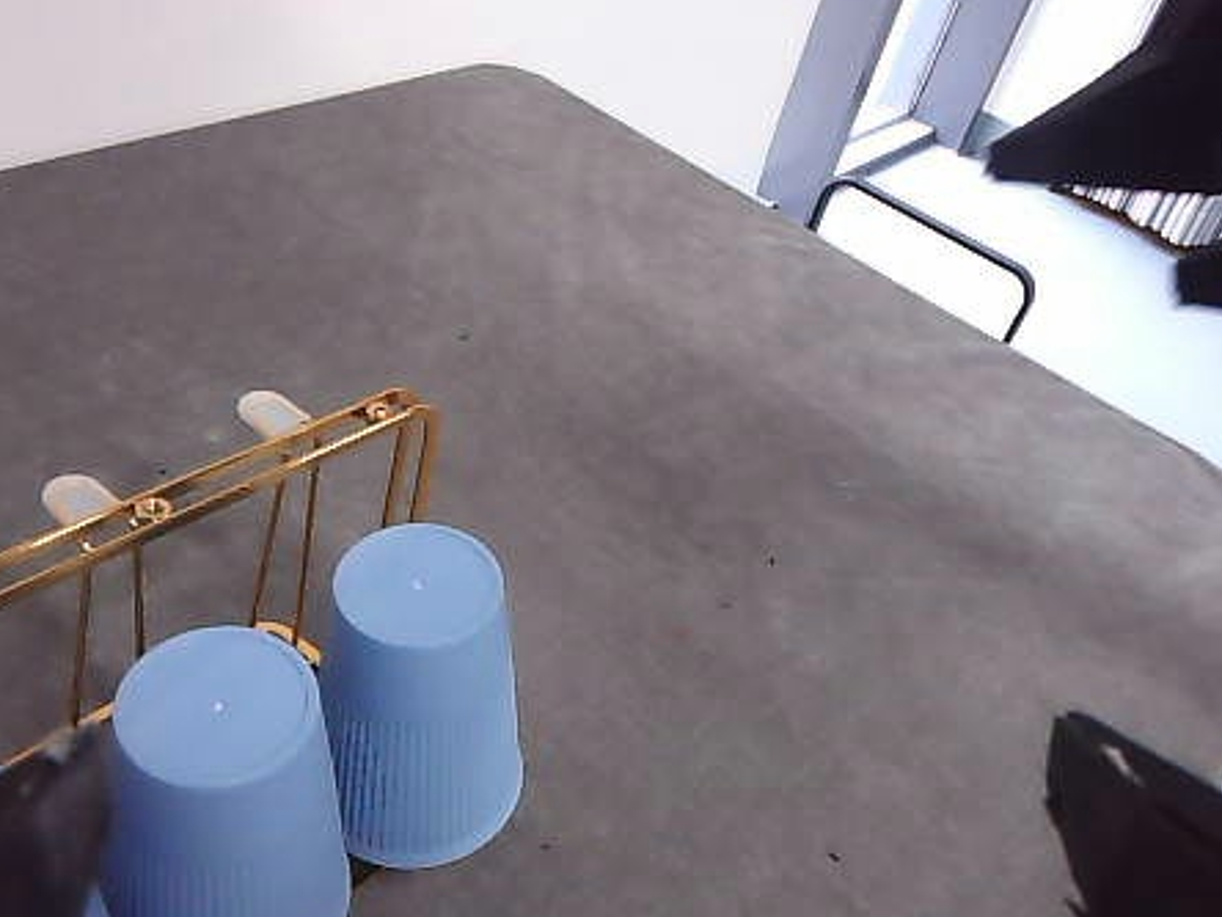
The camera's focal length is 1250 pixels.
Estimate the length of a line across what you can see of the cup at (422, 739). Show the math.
Real span ≈ 12.8 cm
Endpoints: (403, 524), (434, 867)
Span in pixels = √((434 − 403)² + (867 − 524)²) = 344 px
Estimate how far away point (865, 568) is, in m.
0.72
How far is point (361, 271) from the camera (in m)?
0.84
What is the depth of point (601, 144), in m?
1.09
